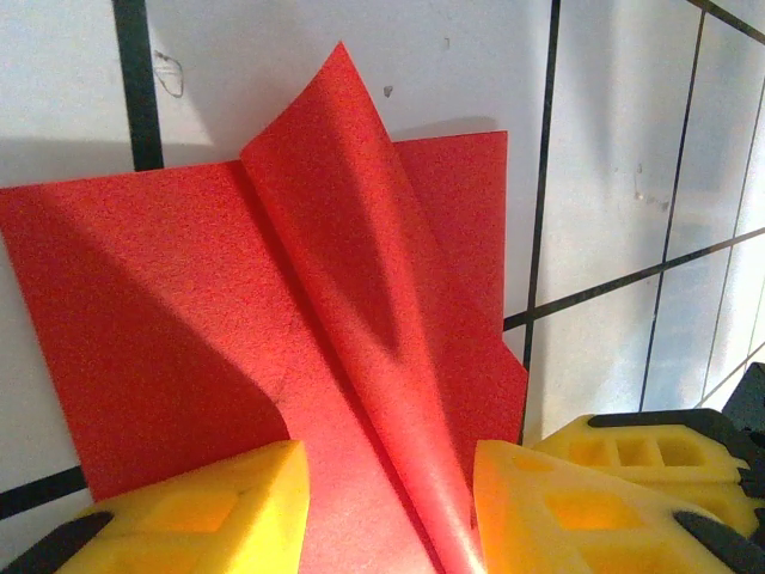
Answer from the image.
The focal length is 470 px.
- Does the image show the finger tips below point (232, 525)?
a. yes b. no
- b
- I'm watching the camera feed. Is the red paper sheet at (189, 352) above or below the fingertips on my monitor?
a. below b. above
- b
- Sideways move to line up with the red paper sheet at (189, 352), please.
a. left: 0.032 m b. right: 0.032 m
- a
